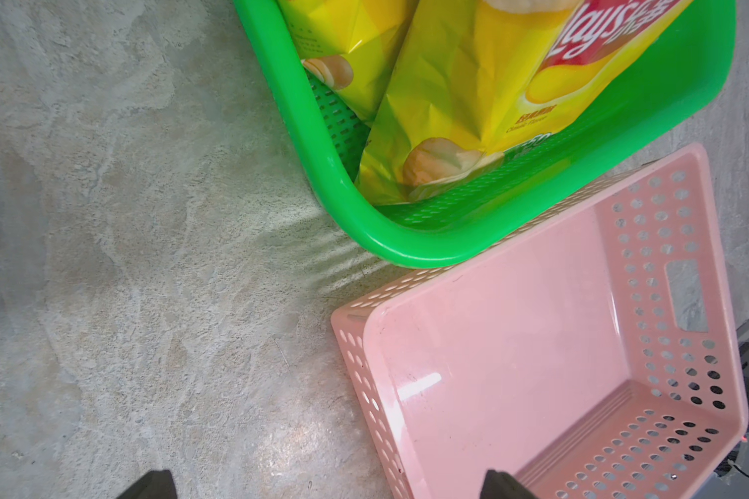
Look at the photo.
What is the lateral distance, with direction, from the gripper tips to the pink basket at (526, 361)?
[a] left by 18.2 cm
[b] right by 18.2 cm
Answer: b
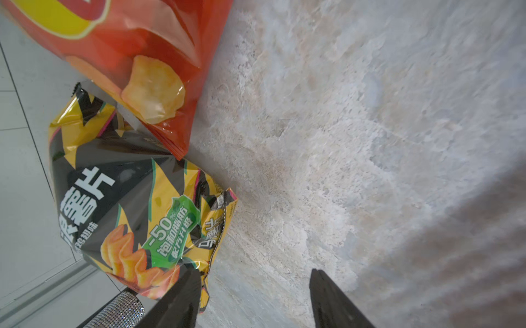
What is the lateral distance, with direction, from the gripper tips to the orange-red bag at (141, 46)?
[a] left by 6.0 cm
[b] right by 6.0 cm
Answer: a
